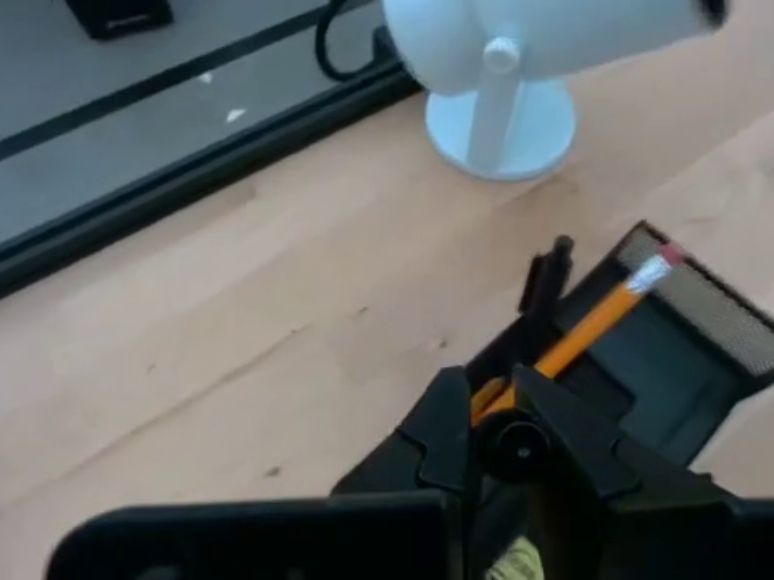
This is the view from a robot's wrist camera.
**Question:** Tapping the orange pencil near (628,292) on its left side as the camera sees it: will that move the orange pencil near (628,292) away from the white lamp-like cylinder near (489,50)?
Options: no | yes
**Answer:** yes

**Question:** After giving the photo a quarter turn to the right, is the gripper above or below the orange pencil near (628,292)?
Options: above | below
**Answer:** above

